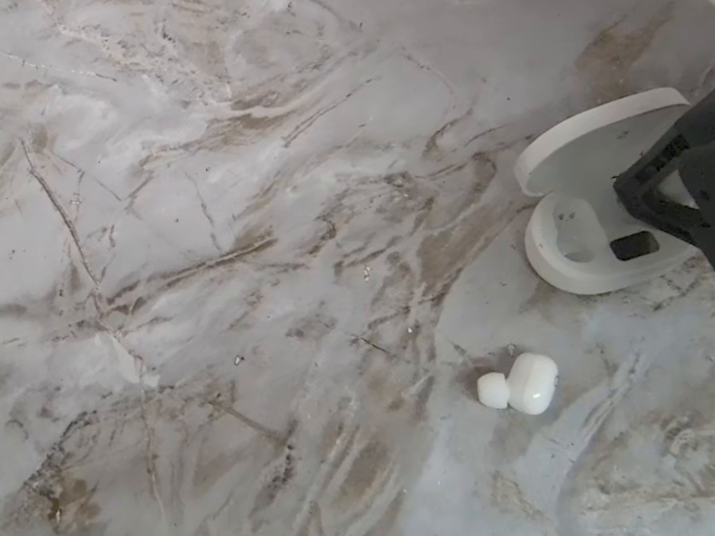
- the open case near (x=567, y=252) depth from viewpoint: 284 mm
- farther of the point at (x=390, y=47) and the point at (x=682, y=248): The point at (x=390, y=47)
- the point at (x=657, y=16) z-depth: 362 mm
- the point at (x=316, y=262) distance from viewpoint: 291 mm
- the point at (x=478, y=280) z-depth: 296 mm
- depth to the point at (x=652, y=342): 293 mm
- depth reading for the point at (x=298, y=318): 279 mm
